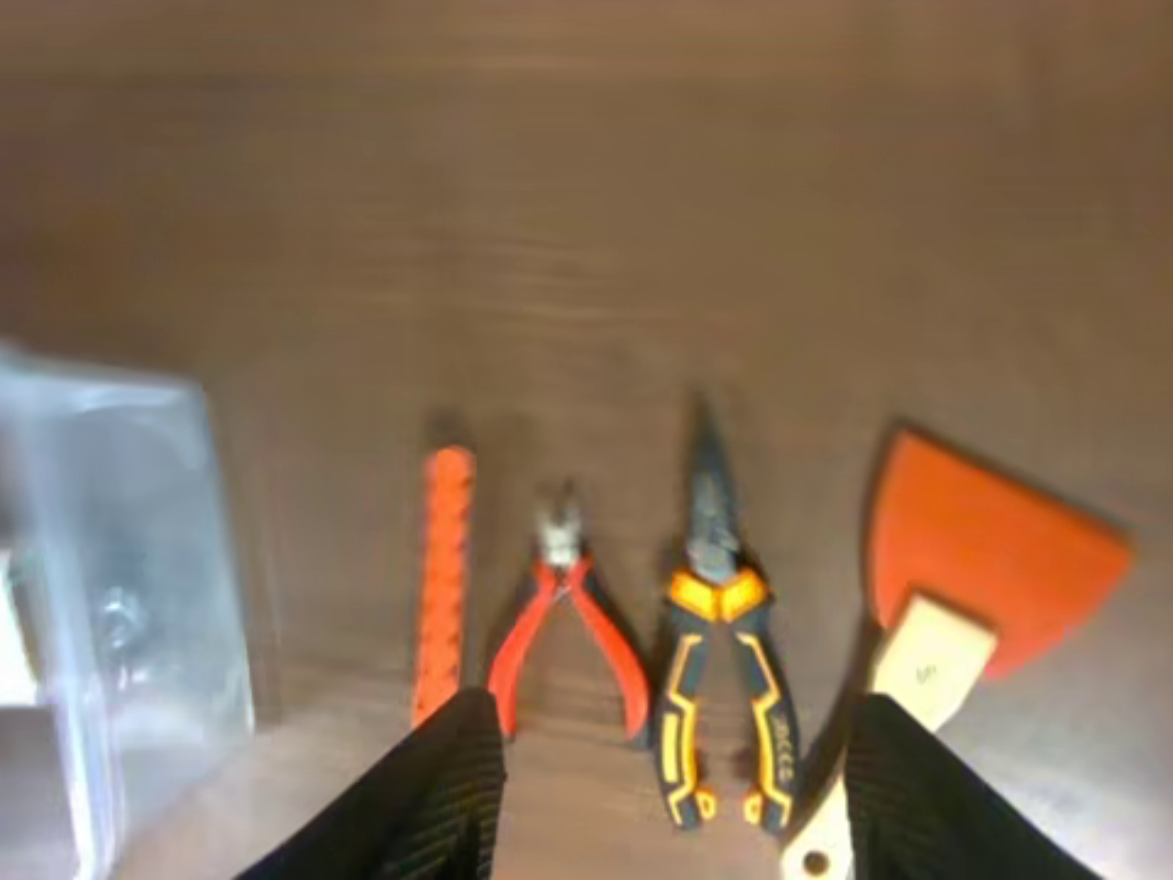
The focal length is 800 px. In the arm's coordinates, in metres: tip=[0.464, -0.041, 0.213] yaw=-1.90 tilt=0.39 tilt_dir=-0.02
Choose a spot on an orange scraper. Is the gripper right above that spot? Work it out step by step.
Orange scraper: at (995, 565)
Where the gripper would land: (739, 493)
Error right in the image ~ 0.097 m
Error up in the image ~ -0.025 m
Image right, in the arm's axes = (cos(yaw), sin(yaw)) = (cos(-1.90), sin(-1.90)) = (-0.323, -0.946)
Image up, in the arm's axes = (-sin(yaw), cos(yaw)) = (0.946, -0.323)
Move = error right * image right + error up * image up = 0.097 * (-0.323, -0.946) + (-0.025) * (0.946, -0.323) = (-0.055, -0.084) m
Target = tip + move = (0.464, -0.041) + (-0.055, -0.084) = (0.409, -0.125) m
Distance to move = sqrt((-0.055)**2 + (-0.084)**2) = 0.100 m
Lined up (within 0.02 m)? 0.100 >= 0.02, so no
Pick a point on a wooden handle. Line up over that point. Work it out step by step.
Wooden handle: at (929, 663)
Where the gripper would land: (739, 493)
Error right in the image ~ 0.074 m
Error up in the image ~ -0.065 m
Image right, in the arm's axes = (cos(yaw), sin(yaw)) = (cos(-1.90), sin(-1.90)) = (-0.323, -0.946)
Image up, in the arm's axes = (-sin(yaw), cos(yaw)) = (0.946, -0.323)
Move = error right * image right + error up * image up = 0.074 * (-0.323, -0.946) + (-0.065) * (0.946, -0.323) = (-0.085, -0.049) m
Target = tip + move = (0.464, -0.041) + (-0.085, -0.049) = (0.379, -0.090) m
Distance to move = sqrt((-0.085)**2 + (-0.049)**2) = 0.098 m
Lined up before the move (within 0.02 m)? 0.098 >= 0.02, so no
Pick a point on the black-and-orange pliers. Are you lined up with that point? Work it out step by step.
Black-and-orange pliers: at (560, 578)
Where the gripper would land: (739, 493)
Error right in the image ~ -0.072 m
Error up in the image ~ -0.035 m
Image right, in the arm's axes = (cos(yaw), sin(yaw)) = (cos(-1.90), sin(-1.90)) = (-0.323, -0.946)
Image up, in the arm's axes = (-sin(yaw), cos(yaw)) = (0.946, -0.323)
Move = error right * image right + error up * image up = -0.072 * (-0.323, -0.946) + (-0.035) * (0.946, -0.323) = (-0.010, 0.079) m
Target = tip + move = (0.464, -0.041) + (-0.010, 0.079) = (0.454, 0.038) m
Distance to move = sqrt((-0.010)**2 + 0.079**2) = 0.080 m
Lined up (within 0.02 m)? 0.080 >= 0.02, so no
